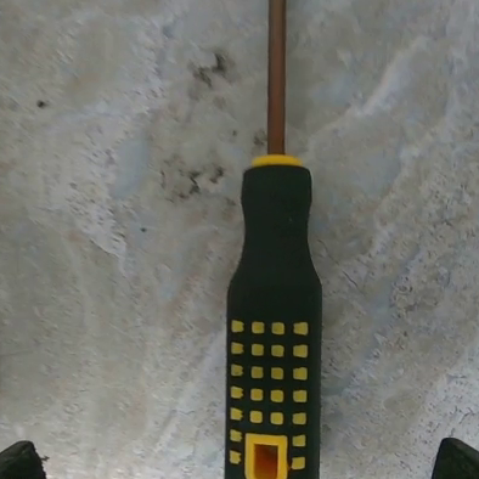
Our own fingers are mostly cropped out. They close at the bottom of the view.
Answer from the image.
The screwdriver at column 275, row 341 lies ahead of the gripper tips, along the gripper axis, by 0.030 meters.
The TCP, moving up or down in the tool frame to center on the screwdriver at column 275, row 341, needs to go 0.011 meters up.
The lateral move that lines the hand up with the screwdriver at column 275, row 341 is 0.009 meters to the right.
